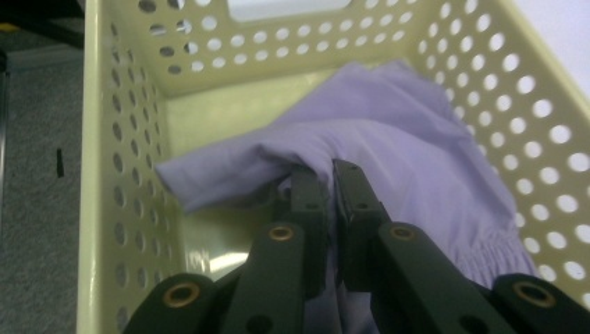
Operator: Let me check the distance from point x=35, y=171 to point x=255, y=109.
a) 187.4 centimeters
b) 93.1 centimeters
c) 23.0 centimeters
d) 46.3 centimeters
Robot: b
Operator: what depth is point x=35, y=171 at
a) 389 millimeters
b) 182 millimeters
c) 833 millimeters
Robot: c
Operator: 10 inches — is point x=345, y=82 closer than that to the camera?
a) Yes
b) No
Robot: a
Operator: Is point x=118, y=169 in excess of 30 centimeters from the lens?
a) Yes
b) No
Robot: b
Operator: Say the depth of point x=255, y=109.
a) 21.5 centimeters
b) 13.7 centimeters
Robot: a
